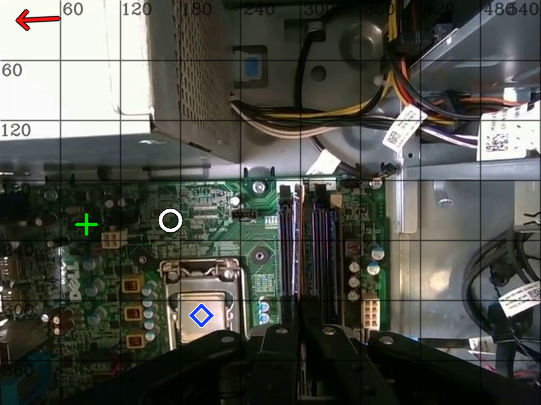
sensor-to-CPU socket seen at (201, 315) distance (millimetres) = 211
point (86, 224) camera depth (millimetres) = 212
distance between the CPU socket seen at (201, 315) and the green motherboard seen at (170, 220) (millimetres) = 64
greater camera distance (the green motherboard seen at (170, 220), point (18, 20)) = green motherboard seen at (170, 220)
